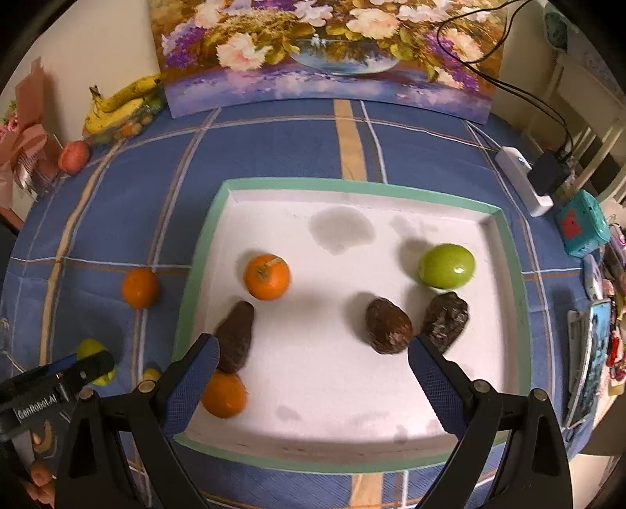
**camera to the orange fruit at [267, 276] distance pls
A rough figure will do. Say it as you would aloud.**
six inches

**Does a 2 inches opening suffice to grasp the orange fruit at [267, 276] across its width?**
yes

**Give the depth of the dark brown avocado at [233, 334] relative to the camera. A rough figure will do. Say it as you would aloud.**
six inches

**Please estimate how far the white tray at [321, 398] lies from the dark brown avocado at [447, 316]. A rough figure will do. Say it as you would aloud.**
four inches

